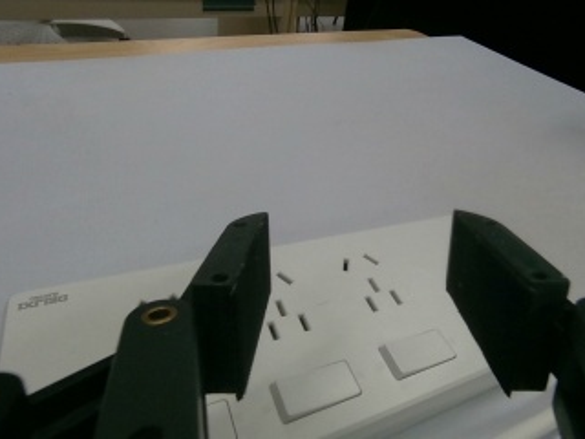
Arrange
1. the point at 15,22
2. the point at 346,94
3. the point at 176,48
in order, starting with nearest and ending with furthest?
the point at 346,94 < the point at 176,48 < the point at 15,22

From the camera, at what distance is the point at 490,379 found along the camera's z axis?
0.157m

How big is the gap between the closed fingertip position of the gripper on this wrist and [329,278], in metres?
0.063

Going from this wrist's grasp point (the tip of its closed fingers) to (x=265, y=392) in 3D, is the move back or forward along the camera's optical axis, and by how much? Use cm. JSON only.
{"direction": "forward", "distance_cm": 1.9}

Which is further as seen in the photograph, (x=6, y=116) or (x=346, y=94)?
(x=346, y=94)

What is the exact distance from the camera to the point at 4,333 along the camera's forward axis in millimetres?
137

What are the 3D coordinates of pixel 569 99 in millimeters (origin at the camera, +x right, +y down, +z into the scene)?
(369, -160, 501)

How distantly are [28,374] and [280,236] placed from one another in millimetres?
130

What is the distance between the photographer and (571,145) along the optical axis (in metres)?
0.387

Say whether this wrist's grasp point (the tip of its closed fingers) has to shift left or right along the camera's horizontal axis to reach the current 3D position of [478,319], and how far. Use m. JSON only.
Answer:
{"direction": "right", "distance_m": 0.024}

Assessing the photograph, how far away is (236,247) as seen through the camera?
0.281ft

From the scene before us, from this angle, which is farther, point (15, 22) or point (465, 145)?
point (15, 22)

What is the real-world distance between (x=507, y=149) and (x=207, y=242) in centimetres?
29.6

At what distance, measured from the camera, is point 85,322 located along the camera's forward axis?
0.470ft

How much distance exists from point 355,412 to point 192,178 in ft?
0.581

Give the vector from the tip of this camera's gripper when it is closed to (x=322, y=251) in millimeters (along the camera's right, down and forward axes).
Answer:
(-3, 7, 73)

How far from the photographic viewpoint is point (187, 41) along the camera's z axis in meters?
0.493

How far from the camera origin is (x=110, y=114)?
30.4cm

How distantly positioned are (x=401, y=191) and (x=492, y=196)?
7.6 centimetres

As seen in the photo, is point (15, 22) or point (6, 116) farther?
point (15, 22)

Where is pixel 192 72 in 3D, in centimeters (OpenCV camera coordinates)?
(-9.4, -14.0, 38.4)

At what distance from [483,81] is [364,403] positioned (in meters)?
0.496

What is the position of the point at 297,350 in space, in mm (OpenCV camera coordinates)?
(2, 48, 145)

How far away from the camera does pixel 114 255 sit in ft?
0.662

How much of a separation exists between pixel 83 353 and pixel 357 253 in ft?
0.382

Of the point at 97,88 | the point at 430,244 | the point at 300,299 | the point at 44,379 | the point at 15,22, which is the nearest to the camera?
the point at 44,379

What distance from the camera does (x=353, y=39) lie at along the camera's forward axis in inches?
23.50
